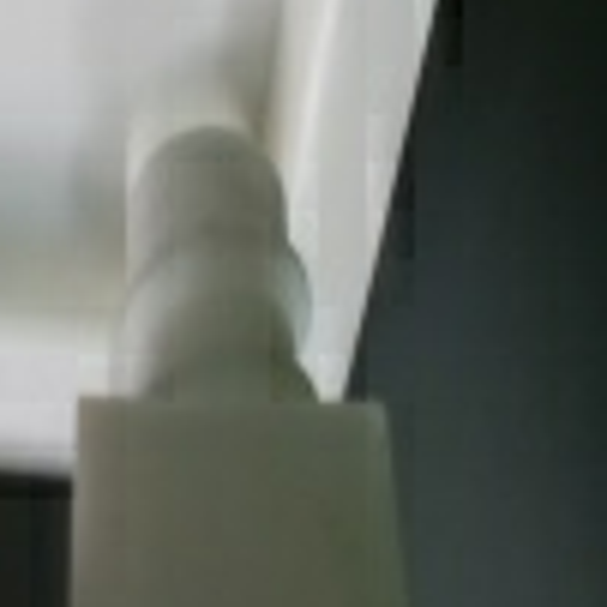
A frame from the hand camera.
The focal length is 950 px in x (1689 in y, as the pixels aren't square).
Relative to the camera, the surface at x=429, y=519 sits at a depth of 33.0cm.
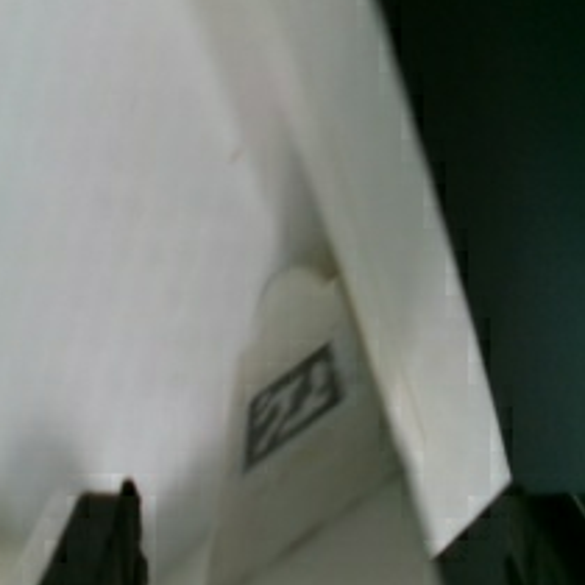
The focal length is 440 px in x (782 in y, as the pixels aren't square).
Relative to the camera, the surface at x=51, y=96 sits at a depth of 13.3cm.
